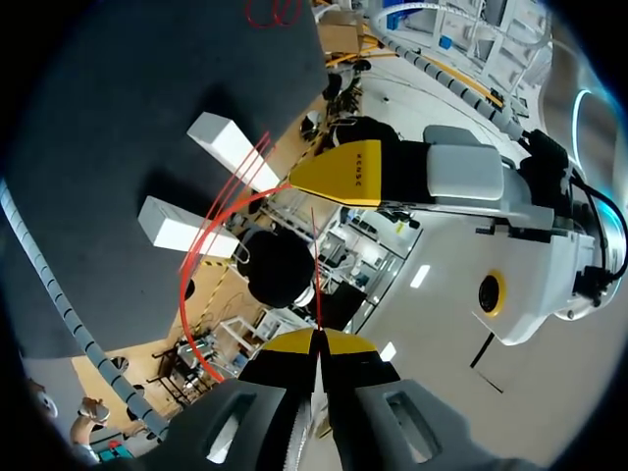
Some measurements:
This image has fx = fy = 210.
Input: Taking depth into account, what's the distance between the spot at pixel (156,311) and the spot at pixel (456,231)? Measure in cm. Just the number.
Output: 471.1
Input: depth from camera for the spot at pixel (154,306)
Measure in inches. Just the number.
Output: 18.8
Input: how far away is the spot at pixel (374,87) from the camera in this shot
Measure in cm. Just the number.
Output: 214.2
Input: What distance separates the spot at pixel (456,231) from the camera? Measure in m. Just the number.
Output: 3.685
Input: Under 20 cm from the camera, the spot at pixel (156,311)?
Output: No
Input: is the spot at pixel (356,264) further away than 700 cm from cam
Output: No
